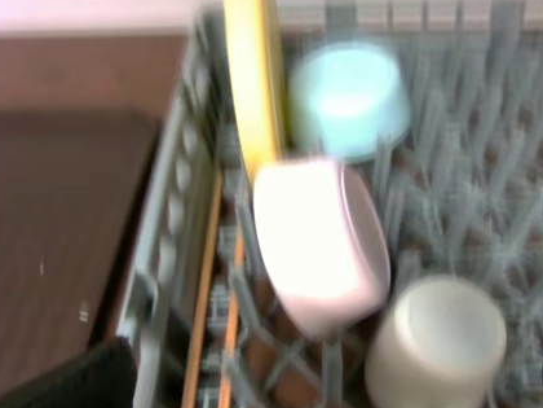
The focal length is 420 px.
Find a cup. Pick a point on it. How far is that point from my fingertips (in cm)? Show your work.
Where the fingertips would meet: at (332, 371), depth ≈ 9.5 cm
Cup: at (438, 355), depth ≈ 20.2 cm
Ahead = object depth - fingertip depth = 20.2 - 9.5 = 10.7 cm
Right of the fingertips ≈ 5.1 cm
Down from the fingertips ≈ 3.2 cm
Distance = √(ahead² + right² + down²) = √(10.7² + 5.1² + 3.2²) = 12.3 cm
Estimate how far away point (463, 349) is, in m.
0.204
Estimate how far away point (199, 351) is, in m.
0.291
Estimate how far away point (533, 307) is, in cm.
31.4
